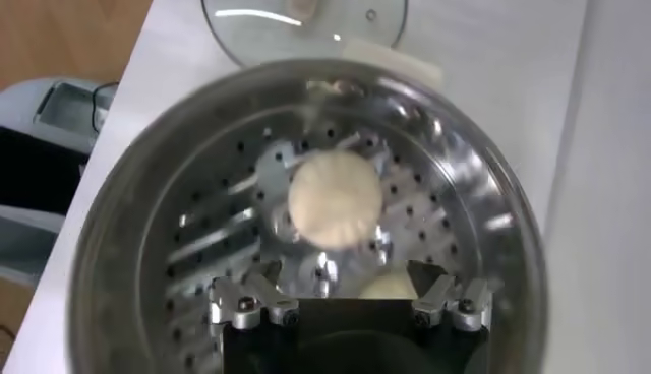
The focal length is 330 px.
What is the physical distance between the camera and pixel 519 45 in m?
0.484

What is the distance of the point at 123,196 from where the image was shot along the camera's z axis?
20.9 cm

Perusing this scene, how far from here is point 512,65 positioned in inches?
18.88

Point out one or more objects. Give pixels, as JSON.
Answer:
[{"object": "glass lid", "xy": [305, 20]}]

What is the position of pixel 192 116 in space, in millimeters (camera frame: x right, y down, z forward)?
(-88, -46, 214)

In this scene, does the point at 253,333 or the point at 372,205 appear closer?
the point at 253,333

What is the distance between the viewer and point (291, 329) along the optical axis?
145mm

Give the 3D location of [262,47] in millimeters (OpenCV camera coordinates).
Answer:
(-89, -189, 443)

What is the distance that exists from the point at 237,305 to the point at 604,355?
52.9 centimetres

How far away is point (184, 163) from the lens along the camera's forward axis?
0.884 ft

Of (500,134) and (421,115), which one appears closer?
(421,115)

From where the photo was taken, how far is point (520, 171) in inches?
18.27

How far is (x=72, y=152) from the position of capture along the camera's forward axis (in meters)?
0.810

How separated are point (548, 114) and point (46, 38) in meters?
1.511

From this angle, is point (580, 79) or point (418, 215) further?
point (580, 79)

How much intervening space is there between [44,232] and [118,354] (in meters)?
0.875

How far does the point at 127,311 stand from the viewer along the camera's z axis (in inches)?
9.54

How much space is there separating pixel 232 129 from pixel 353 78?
113mm
